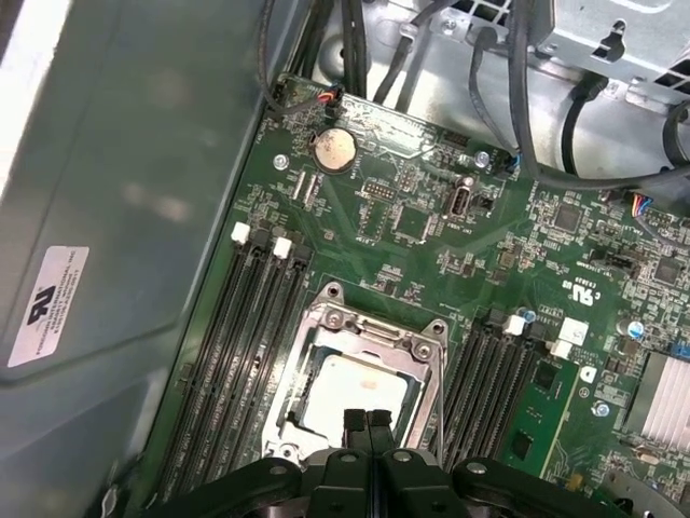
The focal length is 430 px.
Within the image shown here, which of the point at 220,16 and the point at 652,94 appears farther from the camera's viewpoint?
the point at 652,94

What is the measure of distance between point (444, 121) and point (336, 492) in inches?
7.62

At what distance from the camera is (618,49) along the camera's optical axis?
0.134m

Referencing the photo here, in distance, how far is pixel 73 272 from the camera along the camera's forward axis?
0.109 meters

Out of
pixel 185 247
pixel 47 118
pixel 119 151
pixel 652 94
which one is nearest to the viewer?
pixel 47 118

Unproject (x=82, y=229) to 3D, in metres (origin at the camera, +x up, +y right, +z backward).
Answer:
(0.009, -0.065, -0.106)

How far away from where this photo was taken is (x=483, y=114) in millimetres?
226

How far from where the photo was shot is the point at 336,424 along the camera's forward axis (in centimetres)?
20.8

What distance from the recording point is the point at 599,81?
8.52 inches

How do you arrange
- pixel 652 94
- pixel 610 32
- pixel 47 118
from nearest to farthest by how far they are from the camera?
pixel 47 118 → pixel 610 32 → pixel 652 94

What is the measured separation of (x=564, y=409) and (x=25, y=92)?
207mm

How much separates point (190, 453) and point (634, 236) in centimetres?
25.1

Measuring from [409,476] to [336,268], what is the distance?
12.5 cm

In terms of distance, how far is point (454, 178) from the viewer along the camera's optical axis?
0.216 meters

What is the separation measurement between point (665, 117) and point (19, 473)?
32.5cm

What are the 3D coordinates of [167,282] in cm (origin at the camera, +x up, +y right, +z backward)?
(-0.8, -7.2, -17.6)

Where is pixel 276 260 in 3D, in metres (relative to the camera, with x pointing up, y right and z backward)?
(0.002, -0.031, -0.203)

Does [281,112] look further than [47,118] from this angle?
Yes

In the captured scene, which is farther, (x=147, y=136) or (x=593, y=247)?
(x=593, y=247)

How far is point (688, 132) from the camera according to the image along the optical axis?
0.759 feet

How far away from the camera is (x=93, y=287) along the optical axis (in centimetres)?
12.1

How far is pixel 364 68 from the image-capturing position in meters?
0.225

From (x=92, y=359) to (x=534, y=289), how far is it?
0.195 meters
